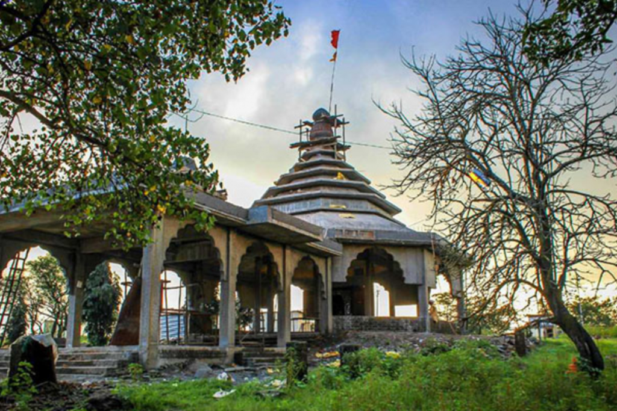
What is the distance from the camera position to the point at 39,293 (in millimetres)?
28719

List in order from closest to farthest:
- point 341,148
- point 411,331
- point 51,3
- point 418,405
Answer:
1. point 51,3
2. point 418,405
3. point 411,331
4. point 341,148

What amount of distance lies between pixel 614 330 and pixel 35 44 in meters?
24.1

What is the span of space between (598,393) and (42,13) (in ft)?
28.6

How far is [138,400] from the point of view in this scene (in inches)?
321

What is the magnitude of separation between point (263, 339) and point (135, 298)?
449 centimetres

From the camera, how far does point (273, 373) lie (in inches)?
509

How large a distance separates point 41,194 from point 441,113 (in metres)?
6.52

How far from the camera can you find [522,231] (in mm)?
9383

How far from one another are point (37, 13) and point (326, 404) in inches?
213

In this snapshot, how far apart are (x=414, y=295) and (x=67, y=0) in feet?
77.8

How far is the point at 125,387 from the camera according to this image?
9141mm

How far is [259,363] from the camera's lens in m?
15.1

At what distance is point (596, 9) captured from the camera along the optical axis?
600 cm

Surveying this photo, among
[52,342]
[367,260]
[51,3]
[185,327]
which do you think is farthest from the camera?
[367,260]

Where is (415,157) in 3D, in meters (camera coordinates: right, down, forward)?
(1.84, -0.82, 10.09)

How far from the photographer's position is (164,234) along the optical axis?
13602 millimetres

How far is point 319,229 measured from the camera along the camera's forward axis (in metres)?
18.0

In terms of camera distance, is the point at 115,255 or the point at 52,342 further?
the point at 115,255

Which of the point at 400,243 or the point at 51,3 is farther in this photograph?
the point at 400,243

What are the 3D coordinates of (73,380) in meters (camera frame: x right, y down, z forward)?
(-4.63, 3.45, 11.55)

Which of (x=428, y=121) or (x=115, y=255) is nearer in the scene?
(x=428, y=121)

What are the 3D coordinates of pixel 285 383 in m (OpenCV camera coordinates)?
(-0.37, 2.91, 9.61)
